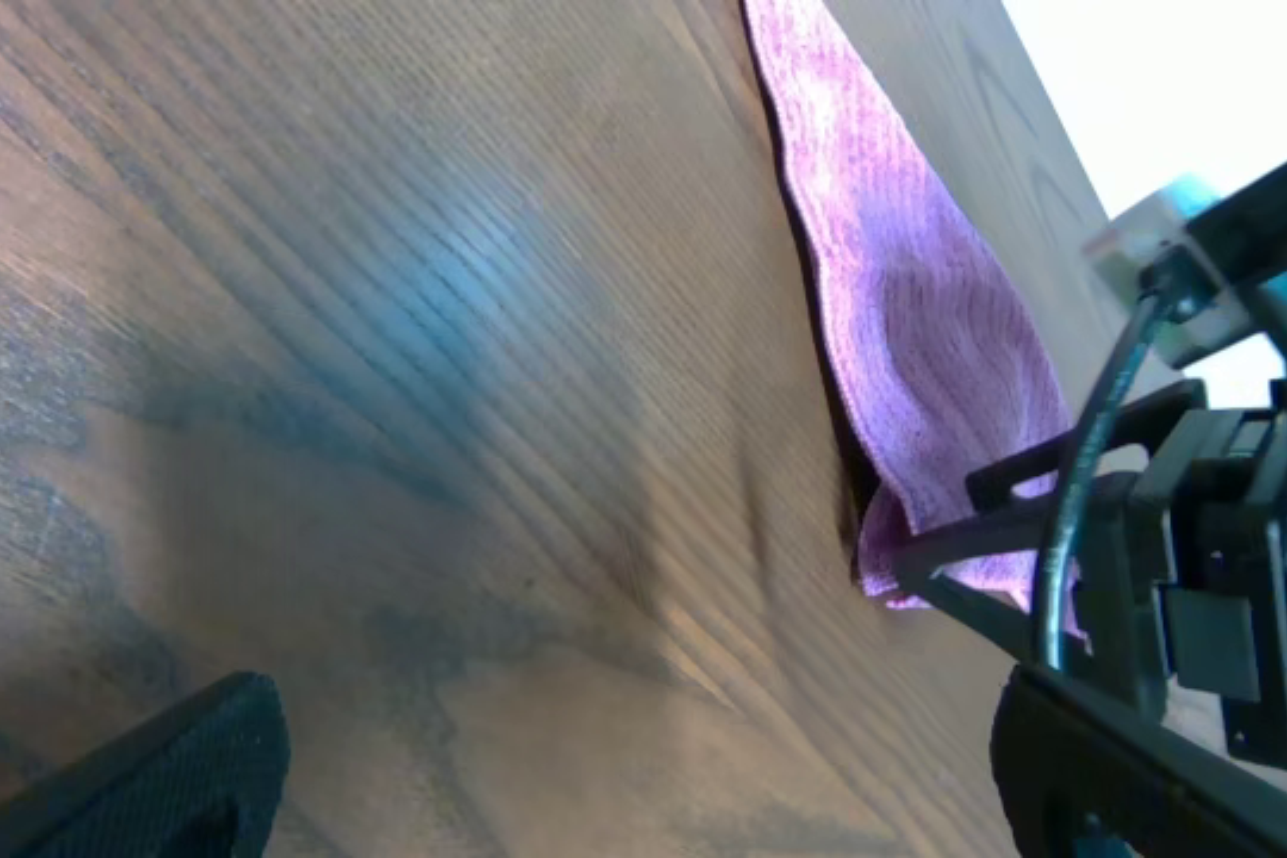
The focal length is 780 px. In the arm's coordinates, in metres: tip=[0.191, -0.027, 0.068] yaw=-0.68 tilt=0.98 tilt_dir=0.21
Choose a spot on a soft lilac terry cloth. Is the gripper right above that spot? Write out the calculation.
Soft lilac terry cloth: at (940, 361)
Where the gripper would land: (337, 669)
Gap right in the image ≈ 0.248 m
Gap up in the image ≈ 0.123 m
Image right, in the arm's axes = (cos(yaw), sin(yaw)) = (cos(-0.68), sin(-0.68)) = (0.778, -0.629)
Image up, in the arm's axes = (-sin(yaw), cos(yaw)) = (0.629, 0.778)
Move = gap right * image right + gap up * image up = 0.248 * (0.778, -0.629) + 0.123 * (0.629, 0.778) = (0.270, -0.060) m
Goal = tip + move = (0.191, -0.027) + (0.270, -0.060) = (0.461, -0.087) m
Length of the move = sqrt(0.270^2 + (-0.060)^2) = 0.277 m
Lined up (within 0.02 m)? 0.277 >= 0.02, so no
